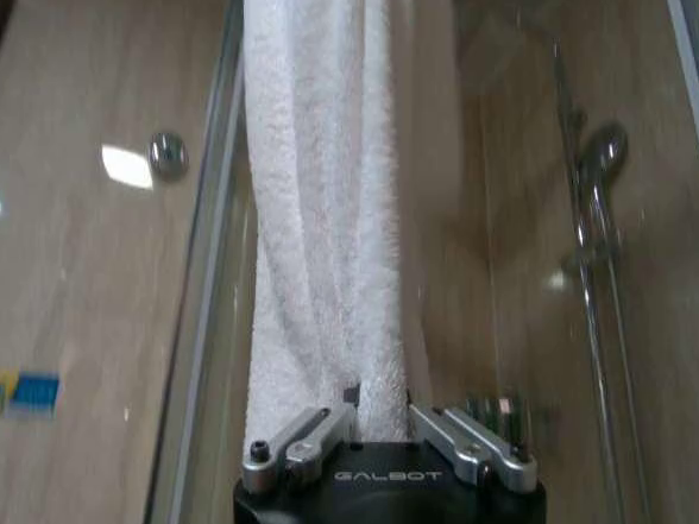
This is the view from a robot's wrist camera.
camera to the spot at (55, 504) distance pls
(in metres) 0.770 m or so.
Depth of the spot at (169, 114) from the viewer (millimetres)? Estimated at 1016 mm.
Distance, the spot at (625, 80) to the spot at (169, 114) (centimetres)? That's roughly 107.0 cm.
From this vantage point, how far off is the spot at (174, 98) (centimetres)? The depth is 102.8 cm.
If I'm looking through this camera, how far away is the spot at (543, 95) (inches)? The camera is 38.5 in from the spot at (543, 95).
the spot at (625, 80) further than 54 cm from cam Yes.
